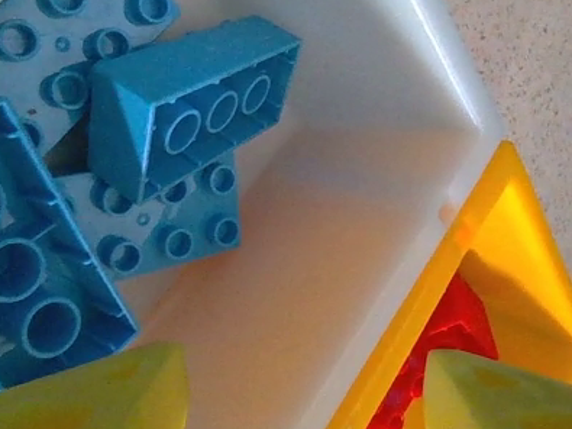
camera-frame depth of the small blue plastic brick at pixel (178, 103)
142 millimeters
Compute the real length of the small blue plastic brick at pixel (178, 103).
63 millimeters
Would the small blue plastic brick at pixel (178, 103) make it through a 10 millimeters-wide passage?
no
